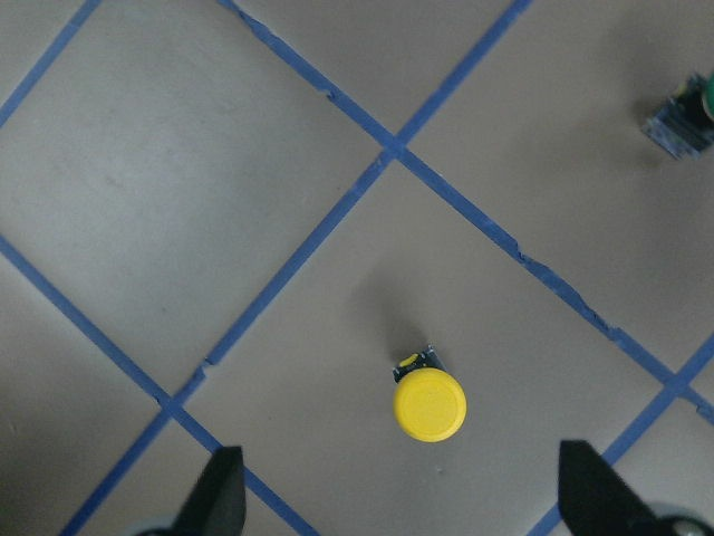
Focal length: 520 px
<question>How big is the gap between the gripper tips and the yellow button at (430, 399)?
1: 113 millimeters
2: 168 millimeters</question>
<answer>1: 113 millimeters</answer>
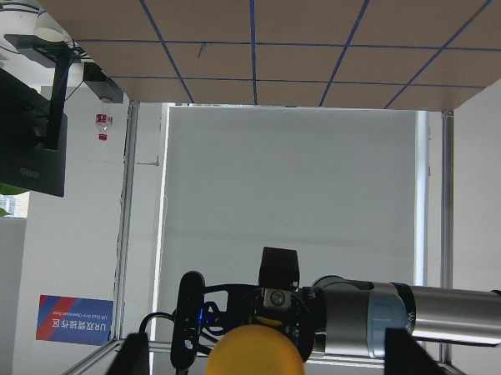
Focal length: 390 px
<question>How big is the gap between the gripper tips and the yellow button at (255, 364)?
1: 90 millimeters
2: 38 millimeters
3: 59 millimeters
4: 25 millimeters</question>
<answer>4: 25 millimeters</answer>
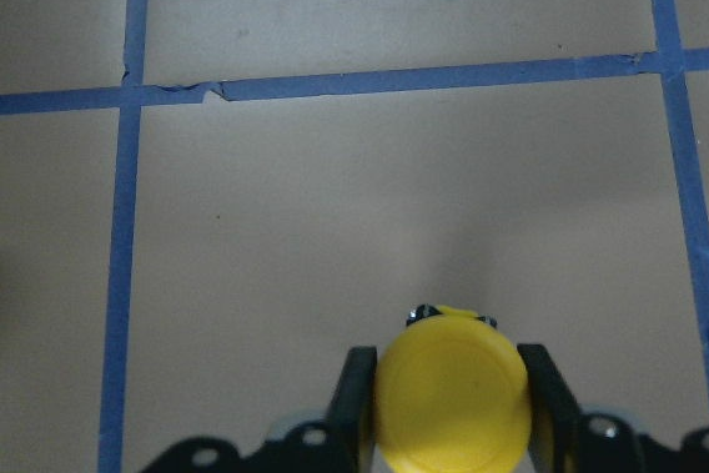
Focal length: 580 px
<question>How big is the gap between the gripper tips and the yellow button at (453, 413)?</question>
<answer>20 millimeters</answer>
